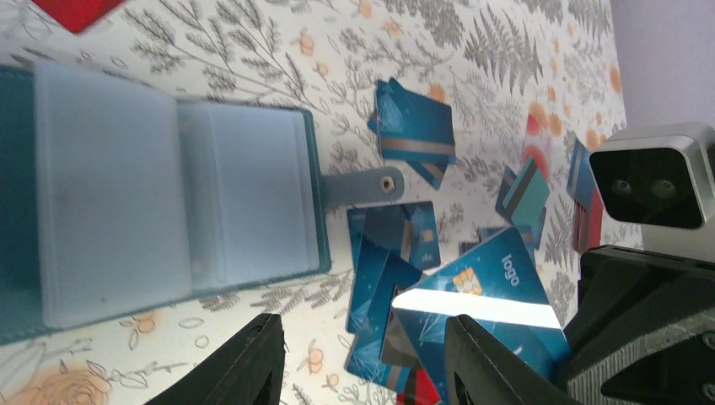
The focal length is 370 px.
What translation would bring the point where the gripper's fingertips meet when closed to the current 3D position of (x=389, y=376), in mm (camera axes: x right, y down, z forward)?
(19, 86, 155)

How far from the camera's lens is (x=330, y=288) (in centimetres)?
23.4

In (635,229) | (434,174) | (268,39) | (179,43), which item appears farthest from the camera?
(635,229)

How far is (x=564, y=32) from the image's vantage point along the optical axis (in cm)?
49.8

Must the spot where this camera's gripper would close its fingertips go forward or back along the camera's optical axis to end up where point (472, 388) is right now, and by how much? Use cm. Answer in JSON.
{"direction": "back", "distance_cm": 2.1}

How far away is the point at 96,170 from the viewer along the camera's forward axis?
144mm

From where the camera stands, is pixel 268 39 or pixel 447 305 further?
pixel 268 39

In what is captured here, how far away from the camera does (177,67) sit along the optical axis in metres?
0.194

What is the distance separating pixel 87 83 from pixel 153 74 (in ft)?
0.130

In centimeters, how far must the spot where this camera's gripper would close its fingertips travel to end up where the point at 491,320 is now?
6.1

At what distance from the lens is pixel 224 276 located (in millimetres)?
185

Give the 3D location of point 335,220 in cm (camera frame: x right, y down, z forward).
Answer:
(-1.5, 1.3, 24.2)

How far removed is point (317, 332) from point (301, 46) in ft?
0.607

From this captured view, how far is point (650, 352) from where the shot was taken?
0.452 ft

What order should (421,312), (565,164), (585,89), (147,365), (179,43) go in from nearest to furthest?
1. (421,312)
2. (147,365)
3. (179,43)
4. (565,164)
5. (585,89)

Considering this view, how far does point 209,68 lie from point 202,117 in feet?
0.114

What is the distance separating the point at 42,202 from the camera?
0.131 metres

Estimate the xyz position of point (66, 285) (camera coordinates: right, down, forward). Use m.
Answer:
(-0.104, 0.030, 0.128)

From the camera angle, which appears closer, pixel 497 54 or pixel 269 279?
pixel 269 279

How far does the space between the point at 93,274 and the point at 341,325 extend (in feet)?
0.470

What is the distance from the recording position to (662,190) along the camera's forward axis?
162 millimetres

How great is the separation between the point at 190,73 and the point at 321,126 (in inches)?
3.30

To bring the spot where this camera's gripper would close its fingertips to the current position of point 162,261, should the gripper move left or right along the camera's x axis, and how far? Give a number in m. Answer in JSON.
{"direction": "left", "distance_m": 0.088}

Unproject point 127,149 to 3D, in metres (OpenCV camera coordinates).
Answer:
(-0.099, -0.022, 0.154)

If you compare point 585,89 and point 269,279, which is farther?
point 585,89

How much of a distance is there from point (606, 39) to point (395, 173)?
0.595 meters

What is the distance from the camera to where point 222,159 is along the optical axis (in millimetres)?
191
